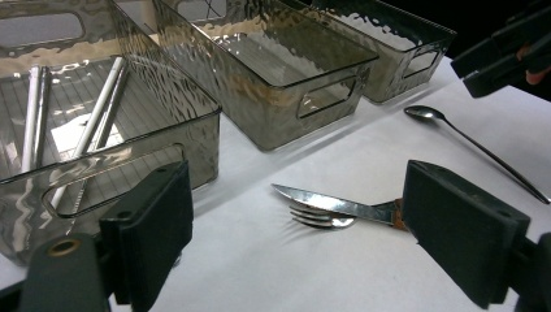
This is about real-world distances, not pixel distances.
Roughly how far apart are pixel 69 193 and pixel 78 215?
5.4cm

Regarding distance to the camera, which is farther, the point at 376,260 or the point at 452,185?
the point at 376,260

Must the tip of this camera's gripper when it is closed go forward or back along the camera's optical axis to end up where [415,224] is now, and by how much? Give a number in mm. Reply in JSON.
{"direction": "back", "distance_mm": 25}

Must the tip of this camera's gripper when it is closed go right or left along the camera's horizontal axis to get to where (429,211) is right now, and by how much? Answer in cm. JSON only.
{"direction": "right", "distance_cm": 3.5}

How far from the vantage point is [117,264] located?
6.3cm

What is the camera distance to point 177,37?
0.34m

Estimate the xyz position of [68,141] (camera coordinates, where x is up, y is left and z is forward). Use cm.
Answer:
(1.4, 19.2, 26.0)

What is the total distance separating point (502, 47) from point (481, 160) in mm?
124

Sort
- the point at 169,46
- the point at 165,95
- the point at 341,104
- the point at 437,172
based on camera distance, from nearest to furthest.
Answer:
the point at 437,172 → the point at 165,95 → the point at 341,104 → the point at 169,46

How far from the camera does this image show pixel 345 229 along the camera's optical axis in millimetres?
235

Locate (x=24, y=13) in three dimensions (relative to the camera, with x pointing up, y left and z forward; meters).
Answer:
(0.147, 0.260, 0.290)

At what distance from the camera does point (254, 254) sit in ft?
0.69

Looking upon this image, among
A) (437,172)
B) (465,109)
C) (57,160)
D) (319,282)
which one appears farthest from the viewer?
(465,109)

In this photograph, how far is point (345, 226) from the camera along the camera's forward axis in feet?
0.78

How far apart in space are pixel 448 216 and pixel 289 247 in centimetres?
15.6

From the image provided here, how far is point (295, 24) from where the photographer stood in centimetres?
38.8

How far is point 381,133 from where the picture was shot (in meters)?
0.34

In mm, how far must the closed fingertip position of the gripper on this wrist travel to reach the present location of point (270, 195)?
140

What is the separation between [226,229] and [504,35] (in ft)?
1.05

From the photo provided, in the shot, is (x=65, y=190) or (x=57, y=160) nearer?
(x=65, y=190)

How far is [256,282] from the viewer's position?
7.66 inches

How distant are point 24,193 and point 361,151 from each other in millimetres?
279

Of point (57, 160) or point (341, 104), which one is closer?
point (57, 160)

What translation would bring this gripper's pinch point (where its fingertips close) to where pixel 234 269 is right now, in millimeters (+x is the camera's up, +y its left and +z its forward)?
(-73, 38, 85)

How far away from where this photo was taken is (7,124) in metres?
0.26

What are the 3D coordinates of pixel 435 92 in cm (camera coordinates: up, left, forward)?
(9.7, -24.7, 43.1)

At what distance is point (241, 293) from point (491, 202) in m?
0.16
